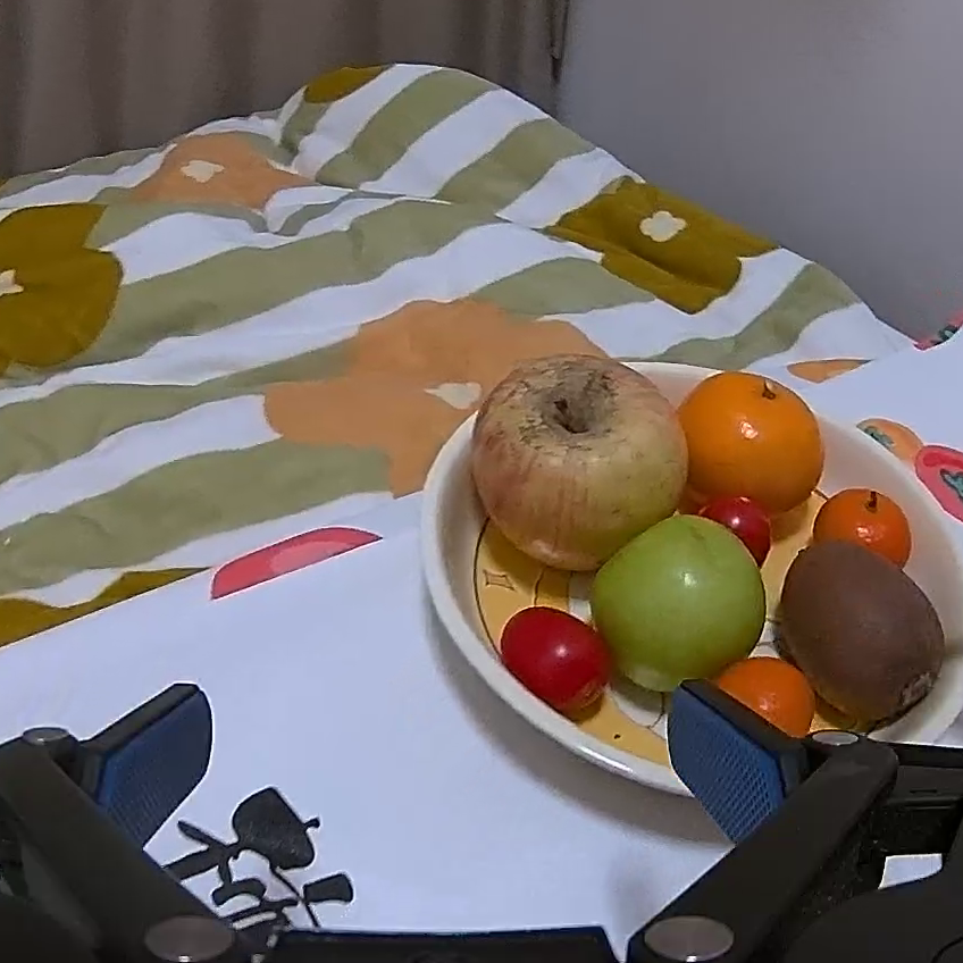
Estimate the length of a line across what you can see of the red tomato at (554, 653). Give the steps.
Actual size: about 3.4 cm
Opposite edges: (515, 614), (595, 694)
Size in pixels = sqrt((595 - 515)^2 + (694 - 614)^2) = 113 px
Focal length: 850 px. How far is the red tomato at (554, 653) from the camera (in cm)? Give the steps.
Distance = focal length * actual size / size in pixels = 850 * 3.4 / 113 = 25.6 cm
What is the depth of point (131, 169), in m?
1.010
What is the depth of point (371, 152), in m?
1.005
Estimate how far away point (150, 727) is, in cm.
12.2
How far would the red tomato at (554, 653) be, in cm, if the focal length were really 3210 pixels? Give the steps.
Distance = focal length * actual size / size in pixels = 3210 * 3.4 / 113 = 96.6 cm
